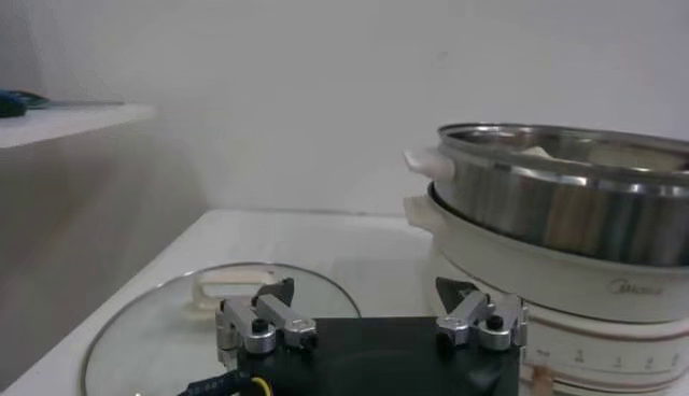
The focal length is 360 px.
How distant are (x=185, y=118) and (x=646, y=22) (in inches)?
34.31

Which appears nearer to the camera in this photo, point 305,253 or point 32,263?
point 305,253

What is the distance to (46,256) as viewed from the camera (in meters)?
0.846

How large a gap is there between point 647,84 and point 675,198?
55.5cm

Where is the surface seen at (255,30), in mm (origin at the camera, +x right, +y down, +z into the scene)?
(-166, -323, 659)

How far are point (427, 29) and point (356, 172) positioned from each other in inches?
11.71

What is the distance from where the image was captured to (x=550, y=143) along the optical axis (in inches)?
19.79

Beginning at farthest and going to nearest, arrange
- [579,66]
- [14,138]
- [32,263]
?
[32,263] → [579,66] → [14,138]

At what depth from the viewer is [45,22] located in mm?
673

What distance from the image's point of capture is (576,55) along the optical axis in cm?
64.1

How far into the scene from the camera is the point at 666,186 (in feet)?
0.825

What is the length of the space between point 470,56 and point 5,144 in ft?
2.212

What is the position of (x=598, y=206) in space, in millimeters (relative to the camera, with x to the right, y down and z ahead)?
(193, 2, 268)

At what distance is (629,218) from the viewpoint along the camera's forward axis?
0.862 ft

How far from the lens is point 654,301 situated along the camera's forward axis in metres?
0.282

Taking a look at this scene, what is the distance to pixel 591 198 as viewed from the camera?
26.8cm

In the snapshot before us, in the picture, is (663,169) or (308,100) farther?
(308,100)

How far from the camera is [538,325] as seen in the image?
0.312m

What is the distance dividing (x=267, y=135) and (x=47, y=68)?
17.86 inches

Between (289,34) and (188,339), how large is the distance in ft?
1.774

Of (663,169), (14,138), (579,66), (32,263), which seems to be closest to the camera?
(14,138)

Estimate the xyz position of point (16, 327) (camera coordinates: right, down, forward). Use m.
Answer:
(-0.857, 0.323, 0.921)

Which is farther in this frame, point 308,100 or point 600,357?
point 308,100
